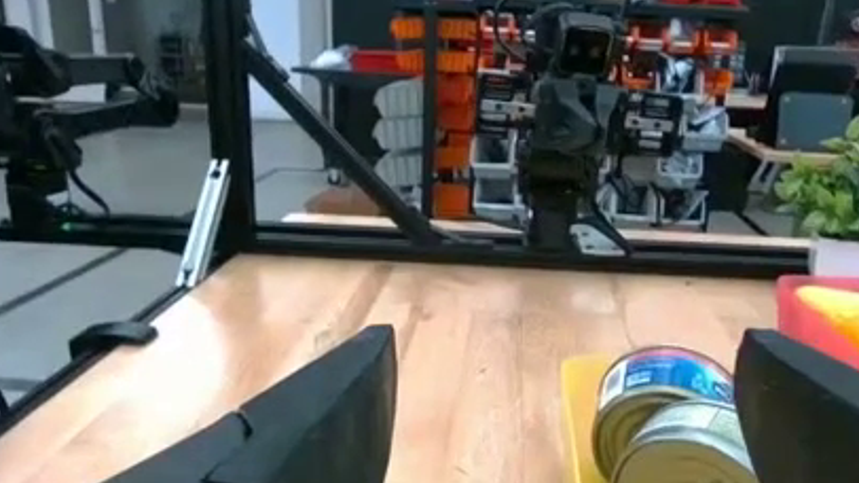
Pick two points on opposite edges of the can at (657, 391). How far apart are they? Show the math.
Physical size ≈ 7.7 cm
Edges: (592, 431), (710, 360)
Size in the image = √((710 - 592)² + (431 - 360)²) = 138 px
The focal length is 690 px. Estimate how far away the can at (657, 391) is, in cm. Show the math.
Depth = focal length · physical size / size in the image = 690 · 7.7 / 138 = 38.5 cm
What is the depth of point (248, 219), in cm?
77.4
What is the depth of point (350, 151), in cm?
75.2
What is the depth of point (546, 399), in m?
0.50
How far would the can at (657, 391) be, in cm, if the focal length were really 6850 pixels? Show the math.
Depth = focal length · physical size / size in the image = 6850 · 7.7 / 138 = 382.2 cm
